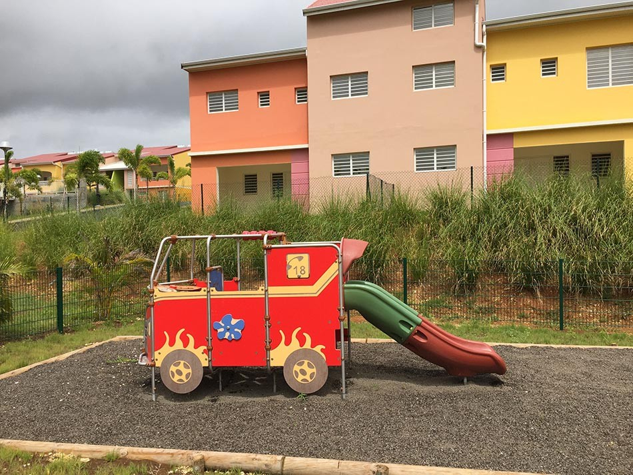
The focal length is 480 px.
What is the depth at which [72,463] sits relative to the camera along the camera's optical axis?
3973 mm

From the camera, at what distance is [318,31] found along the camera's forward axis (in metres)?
19.6

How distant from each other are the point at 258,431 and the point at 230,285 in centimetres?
263

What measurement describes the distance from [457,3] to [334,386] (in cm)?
1675

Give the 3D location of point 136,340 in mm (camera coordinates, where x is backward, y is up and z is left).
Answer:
(-8367, -1804, 3148)

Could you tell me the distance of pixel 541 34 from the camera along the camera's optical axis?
58.0ft

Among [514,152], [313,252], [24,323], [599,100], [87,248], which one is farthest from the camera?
[514,152]

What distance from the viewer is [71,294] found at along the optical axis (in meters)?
10.1

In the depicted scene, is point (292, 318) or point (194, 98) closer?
point (292, 318)

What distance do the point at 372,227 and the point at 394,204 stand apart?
55.6 inches

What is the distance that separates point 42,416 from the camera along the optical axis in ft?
16.4

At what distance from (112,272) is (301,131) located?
12.2 meters

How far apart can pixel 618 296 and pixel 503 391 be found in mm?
6639

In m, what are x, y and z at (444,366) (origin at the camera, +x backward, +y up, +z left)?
(-5.93, -1.59, -1.59)

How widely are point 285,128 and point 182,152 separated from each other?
40447mm

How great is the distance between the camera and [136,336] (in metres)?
8.68

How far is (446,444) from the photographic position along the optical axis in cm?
419

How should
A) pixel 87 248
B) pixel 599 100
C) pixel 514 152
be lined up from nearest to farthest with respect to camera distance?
pixel 87 248 < pixel 599 100 < pixel 514 152

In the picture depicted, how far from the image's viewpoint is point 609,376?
239 inches

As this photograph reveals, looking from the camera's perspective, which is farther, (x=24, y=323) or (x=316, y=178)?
(x=316, y=178)

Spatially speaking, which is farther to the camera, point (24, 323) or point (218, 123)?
point (218, 123)

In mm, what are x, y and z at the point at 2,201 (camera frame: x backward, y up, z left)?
(-32781, 2462, 21498)

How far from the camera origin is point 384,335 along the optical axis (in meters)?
8.97
